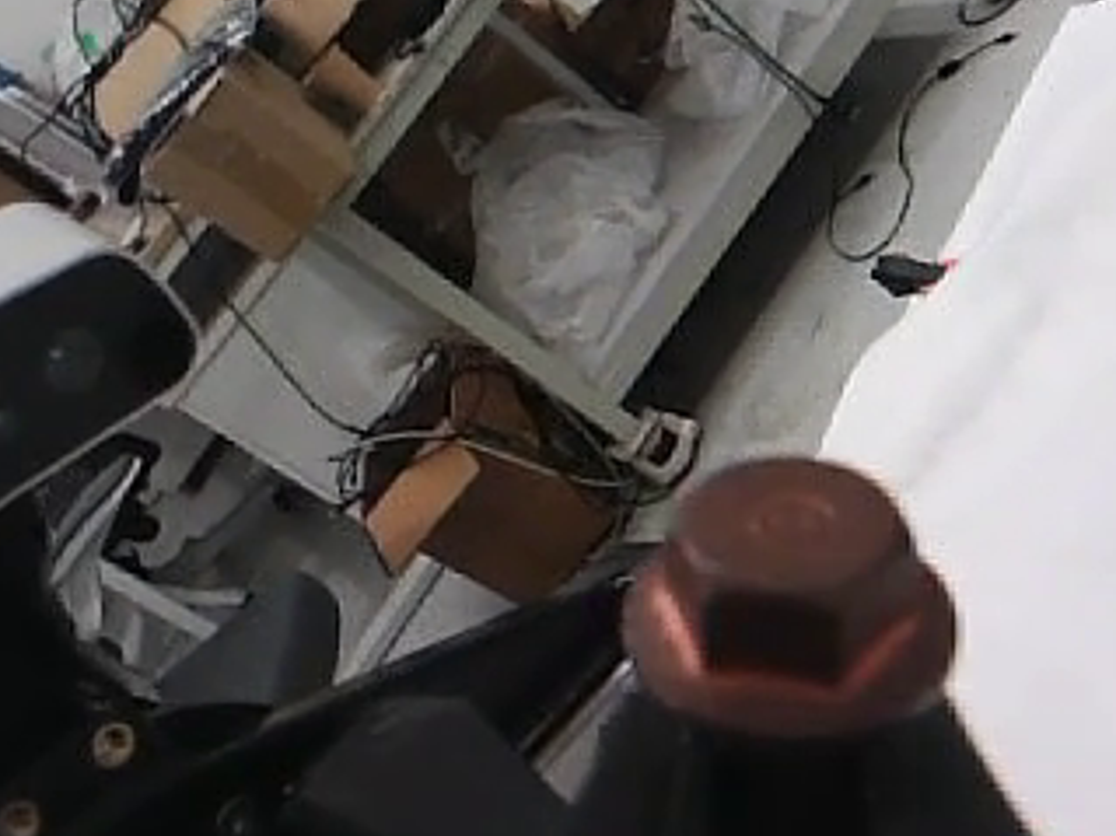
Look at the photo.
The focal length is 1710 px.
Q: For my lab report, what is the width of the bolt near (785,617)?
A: ~1.9 centimetres
